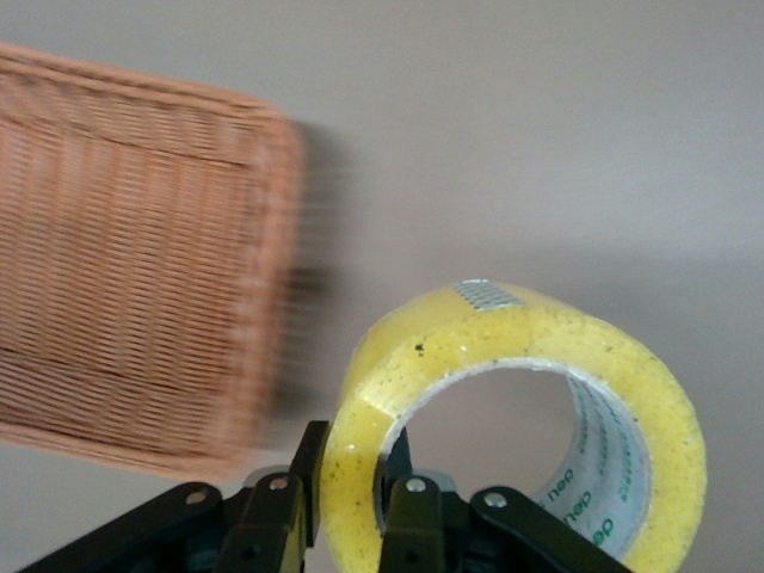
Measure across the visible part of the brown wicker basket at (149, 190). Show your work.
Physical size ≈ 24.2 cm
Opposite edges: (102, 460), (156, 78)
Size in the image = √((156 − 102)² + (460 − 78)²) = 386 px
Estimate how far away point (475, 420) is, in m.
0.35
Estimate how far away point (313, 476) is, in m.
0.13
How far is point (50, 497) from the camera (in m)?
0.37
